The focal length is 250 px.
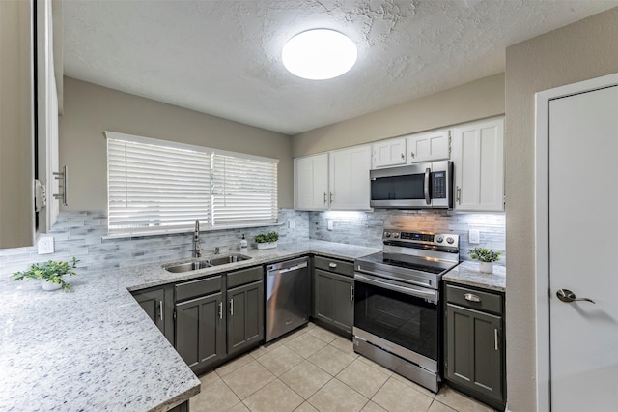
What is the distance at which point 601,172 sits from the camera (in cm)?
144

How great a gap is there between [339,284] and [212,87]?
234cm

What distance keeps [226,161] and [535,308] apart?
312 centimetres

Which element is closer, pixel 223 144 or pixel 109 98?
pixel 109 98

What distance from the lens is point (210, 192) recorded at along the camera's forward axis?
297 cm

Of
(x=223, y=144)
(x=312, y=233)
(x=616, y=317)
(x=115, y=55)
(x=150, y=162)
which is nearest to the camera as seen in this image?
(x=616, y=317)

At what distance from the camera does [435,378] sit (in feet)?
6.63

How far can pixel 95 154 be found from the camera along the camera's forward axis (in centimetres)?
220

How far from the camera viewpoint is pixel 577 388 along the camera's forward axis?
149 centimetres

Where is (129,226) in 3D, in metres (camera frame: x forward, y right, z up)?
(2.38, -1.69, -0.20)

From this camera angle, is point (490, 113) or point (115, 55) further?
point (490, 113)

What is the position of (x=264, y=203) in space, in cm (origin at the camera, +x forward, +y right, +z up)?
(353, -63, 3)

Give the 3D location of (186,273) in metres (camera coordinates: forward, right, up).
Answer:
(2.17, -1.05, -0.58)

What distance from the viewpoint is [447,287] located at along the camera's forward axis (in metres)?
2.01

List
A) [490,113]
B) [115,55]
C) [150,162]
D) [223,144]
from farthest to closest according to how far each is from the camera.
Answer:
1. [223,144]
2. [150,162]
3. [490,113]
4. [115,55]

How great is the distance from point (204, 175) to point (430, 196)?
241cm

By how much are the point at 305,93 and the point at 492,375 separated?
2.71 metres

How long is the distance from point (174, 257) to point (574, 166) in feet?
10.8

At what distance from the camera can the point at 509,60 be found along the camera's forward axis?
171 cm

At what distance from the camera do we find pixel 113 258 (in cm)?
227

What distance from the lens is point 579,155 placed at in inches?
58.9

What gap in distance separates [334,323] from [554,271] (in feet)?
6.63

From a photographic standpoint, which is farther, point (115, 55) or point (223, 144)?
point (223, 144)
